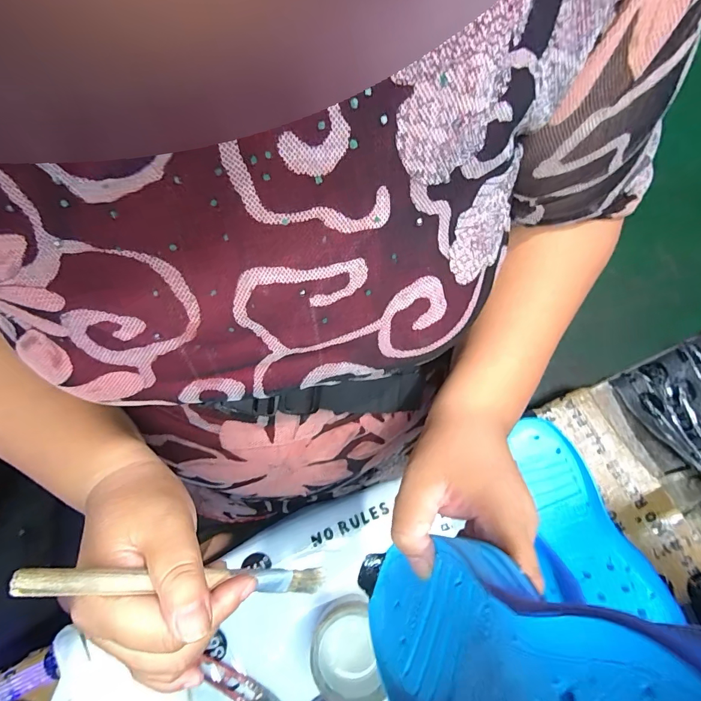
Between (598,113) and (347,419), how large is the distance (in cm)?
22.9

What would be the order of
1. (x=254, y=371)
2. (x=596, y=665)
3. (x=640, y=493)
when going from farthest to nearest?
(x=640, y=493) > (x=254, y=371) > (x=596, y=665)

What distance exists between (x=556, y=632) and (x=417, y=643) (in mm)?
104

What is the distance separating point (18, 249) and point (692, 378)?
65.2 cm

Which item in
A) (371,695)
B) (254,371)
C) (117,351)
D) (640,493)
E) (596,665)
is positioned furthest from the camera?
(640,493)

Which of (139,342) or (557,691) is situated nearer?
(557,691)

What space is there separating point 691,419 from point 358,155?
0.535 m

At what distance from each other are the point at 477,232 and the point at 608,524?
32.1 cm

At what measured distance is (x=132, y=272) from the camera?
0.178m

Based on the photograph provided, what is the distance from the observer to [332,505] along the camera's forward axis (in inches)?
17.48

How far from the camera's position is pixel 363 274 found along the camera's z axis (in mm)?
191

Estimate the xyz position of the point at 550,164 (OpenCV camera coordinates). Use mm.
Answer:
(110, -101, 238)

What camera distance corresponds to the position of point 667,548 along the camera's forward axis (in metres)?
0.430

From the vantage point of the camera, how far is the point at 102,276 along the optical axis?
0.582ft

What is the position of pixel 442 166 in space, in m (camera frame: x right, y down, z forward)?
(0.036, -0.070, 0.167)

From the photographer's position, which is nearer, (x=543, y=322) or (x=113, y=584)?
(x=113, y=584)

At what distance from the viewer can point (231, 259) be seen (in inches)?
7.06

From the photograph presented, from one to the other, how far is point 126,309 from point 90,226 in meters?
0.036

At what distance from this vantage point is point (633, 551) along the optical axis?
341 millimetres

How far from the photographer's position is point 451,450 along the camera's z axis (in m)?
0.235

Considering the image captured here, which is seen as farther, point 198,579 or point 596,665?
point 198,579

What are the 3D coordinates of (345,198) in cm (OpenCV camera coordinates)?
(-0.3, -6.0, 17.0)

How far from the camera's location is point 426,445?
242 mm
